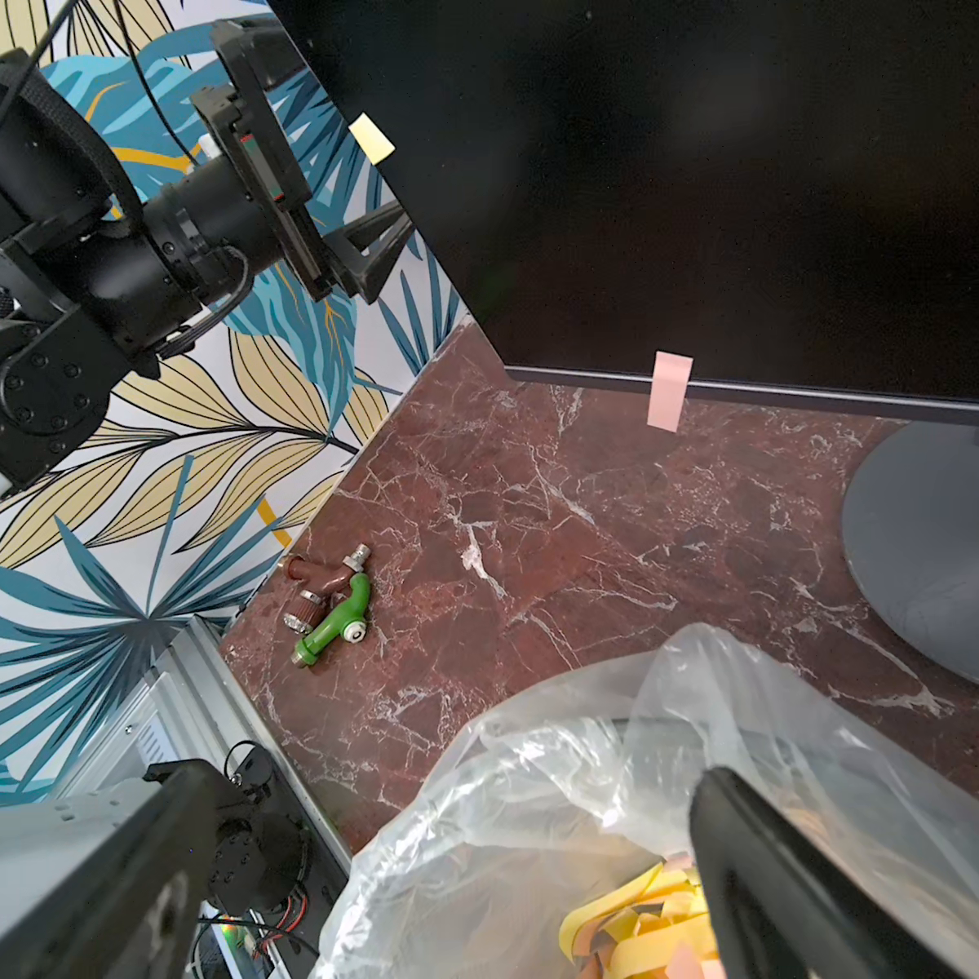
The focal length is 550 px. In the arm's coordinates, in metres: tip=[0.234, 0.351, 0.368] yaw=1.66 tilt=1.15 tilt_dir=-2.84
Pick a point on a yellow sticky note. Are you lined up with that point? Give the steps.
Yellow sticky note: pixel (378, 148)
Spot straight below the gripper: (674, 880)
Error right in the image ≈ -0.040 m
Error up in the image ≈ 0.261 m
Image right, in the arm's axes = (cos(yaw), sin(yaw)) = (cos(1.66), sin(1.66)) = (-0.089, 0.996)
Image up, in the arm's axes = (-sin(yaw), cos(yaw)) = (-0.996, -0.089)
Move = error right * image right + error up * image up = -0.040 * (-0.089, 0.996) + 0.261 * (-0.996, -0.089) = (-0.256, -0.063) m
New position = tip + move = (0.234, 0.351) + (-0.256, -0.063) = (-0.022, 0.288) m
Distance to move = sqrt((-0.256)^2 + (-0.063)^2) = 0.264 m
Lined up (within 0.02 m)? 0.264 >= 0.02, so no
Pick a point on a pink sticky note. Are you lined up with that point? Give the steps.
Pink sticky note: pixel (672, 369)
Spot straight below the gripper: (674, 880)
Error right in the image ≈ 0.065 m
Error up in the image ≈ 0.221 m
Image right, in the arm's axes = (cos(yaw), sin(yaw)) = (cos(1.66), sin(1.66)) = (-0.089, 0.996)
Image up, in the arm's axes = (-sin(yaw), cos(yaw)) = (-0.996, -0.089)
Move = error right * image right + error up * image up = 0.065 * (-0.089, 0.996) + 0.221 * (-0.996, -0.089) = (-0.226, 0.045) m
New position = tip + move = (0.234, 0.351) + (-0.226, 0.045) = (0.008, 0.396) m
Distance to move = sqrt((-0.226)^2 + 0.045^2) = 0.230 m
Lined up (within 0.02 m)? 0.230 >= 0.02, so no
